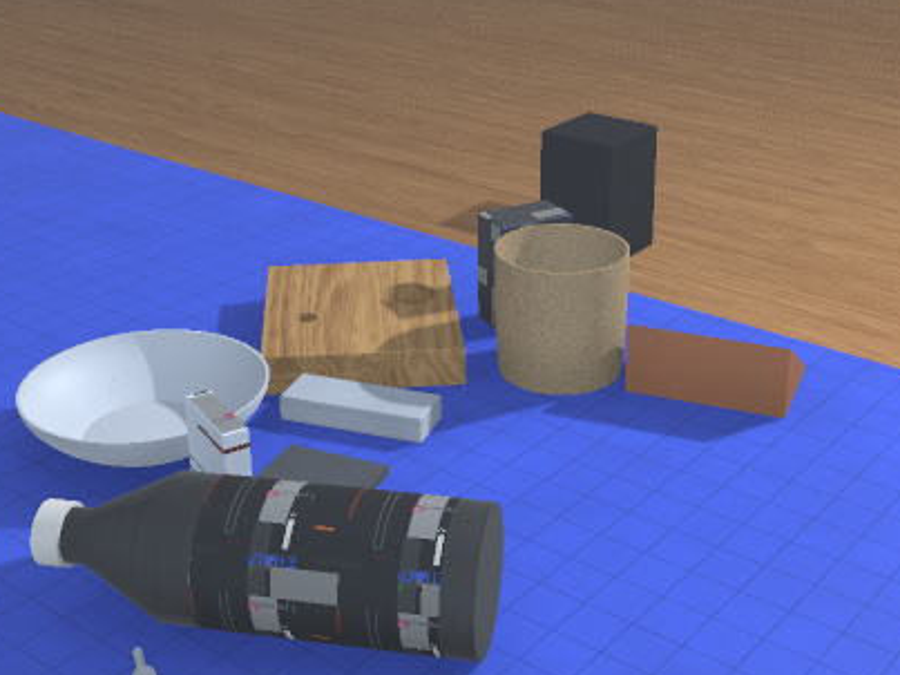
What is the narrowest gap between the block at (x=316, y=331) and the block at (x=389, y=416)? 0.004m
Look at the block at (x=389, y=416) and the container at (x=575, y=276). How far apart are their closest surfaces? 0.059m
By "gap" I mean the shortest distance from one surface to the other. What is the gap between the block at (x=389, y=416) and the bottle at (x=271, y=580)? 0.136m
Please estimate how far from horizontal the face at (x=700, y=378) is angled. 90 degrees
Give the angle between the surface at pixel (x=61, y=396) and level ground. 43 degrees
